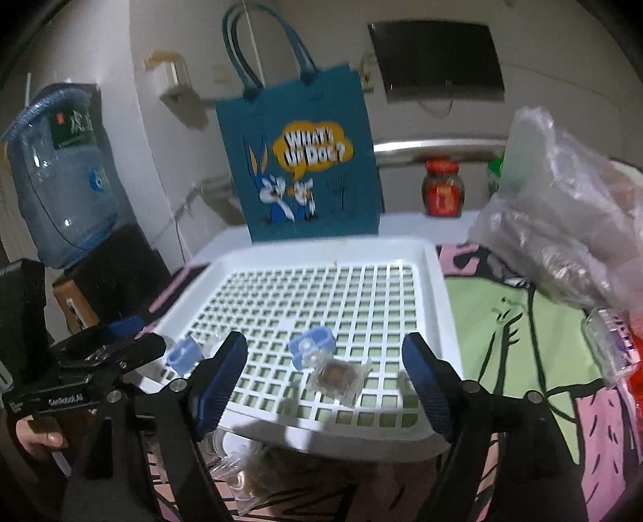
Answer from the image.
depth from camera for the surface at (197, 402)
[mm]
66 millimeters
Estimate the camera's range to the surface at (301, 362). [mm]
194 millimeters
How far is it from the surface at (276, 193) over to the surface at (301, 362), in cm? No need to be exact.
33 centimeters
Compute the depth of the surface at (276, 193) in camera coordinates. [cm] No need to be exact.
44 centimeters
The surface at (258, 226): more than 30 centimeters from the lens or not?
yes
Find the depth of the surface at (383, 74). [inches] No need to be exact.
41 inches
